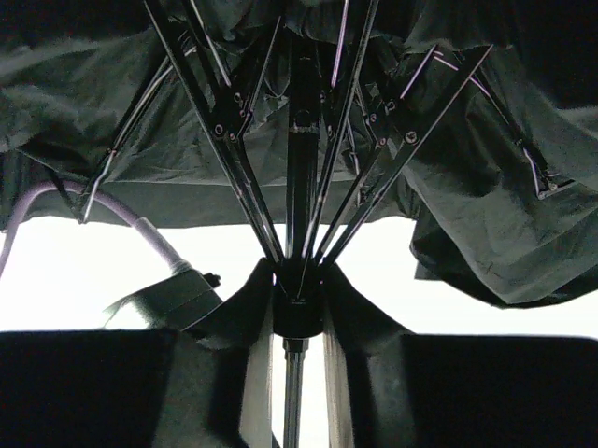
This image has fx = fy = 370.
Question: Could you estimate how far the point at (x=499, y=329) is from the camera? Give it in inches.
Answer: 15.9 inches

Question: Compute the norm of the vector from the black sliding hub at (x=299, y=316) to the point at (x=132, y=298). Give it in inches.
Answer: 2.6 inches

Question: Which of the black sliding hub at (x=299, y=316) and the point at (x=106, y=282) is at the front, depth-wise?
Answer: The black sliding hub at (x=299, y=316)

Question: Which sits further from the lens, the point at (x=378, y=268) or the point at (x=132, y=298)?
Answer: The point at (x=378, y=268)

